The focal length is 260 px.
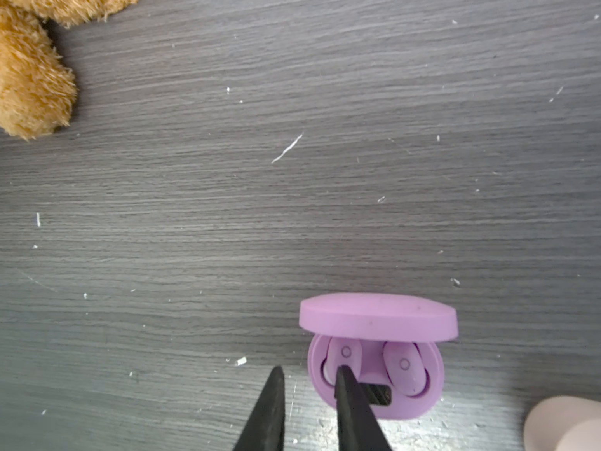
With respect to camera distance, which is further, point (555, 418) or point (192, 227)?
point (192, 227)

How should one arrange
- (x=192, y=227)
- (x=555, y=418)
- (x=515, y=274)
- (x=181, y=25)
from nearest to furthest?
(x=555, y=418)
(x=515, y=274)
(x=192, y=227)
(x=181, y=25)

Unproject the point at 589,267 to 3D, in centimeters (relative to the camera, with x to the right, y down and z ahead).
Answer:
(13.4, 1.8, 11.4)

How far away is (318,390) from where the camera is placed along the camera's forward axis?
118mm

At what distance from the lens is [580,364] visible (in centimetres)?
11.0

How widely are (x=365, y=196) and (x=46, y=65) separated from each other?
22.8 cm

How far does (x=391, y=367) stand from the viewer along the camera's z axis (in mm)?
109

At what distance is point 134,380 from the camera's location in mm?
161

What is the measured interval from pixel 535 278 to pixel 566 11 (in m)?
0.131

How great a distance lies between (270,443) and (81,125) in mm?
234

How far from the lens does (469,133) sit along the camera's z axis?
0.440 ft

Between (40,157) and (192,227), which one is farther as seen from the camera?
(40,157)

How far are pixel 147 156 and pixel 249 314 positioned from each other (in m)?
0.121

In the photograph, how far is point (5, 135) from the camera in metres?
0.215

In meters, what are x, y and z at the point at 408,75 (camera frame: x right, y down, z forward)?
(0.061, -0.079, 0.146)

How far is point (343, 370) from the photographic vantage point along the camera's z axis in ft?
0.286

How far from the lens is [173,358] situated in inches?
6.18

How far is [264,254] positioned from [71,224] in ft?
0.469

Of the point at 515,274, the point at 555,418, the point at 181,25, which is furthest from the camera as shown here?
the point at 181,25

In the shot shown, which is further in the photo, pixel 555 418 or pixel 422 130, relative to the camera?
pixel 422 130

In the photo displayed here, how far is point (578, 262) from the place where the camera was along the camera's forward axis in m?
0.115

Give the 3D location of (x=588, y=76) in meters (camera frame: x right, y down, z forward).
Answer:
(0.144, -0.069, 0.125)

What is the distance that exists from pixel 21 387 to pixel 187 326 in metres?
0.130
